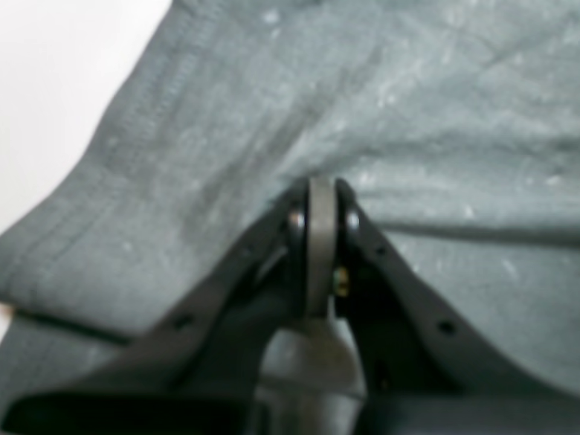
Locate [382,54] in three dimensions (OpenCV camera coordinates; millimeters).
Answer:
(43, -75, 149)

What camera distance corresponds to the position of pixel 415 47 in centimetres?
14.9

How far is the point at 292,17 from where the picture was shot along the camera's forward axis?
0.499ft

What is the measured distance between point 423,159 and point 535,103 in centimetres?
6.1

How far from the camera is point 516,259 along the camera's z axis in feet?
0.457

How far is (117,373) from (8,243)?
11.3 centimetres

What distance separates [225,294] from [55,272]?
0.094m

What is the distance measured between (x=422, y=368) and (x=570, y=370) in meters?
0.127

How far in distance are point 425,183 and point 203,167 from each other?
0.320 feet

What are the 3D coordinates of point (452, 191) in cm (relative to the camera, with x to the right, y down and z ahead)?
(7.2, -1.2, 13.9)

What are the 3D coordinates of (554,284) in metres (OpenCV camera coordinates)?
(0.119, 0.030, 0.138)

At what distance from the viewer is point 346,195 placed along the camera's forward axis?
0.108m

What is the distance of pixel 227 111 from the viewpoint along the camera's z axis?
149 millimetres

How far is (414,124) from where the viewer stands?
0.462 ft

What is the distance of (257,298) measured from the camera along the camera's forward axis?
8.7 cm

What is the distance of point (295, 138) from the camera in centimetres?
14.5

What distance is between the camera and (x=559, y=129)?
0.453ft

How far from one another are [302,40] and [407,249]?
106mm
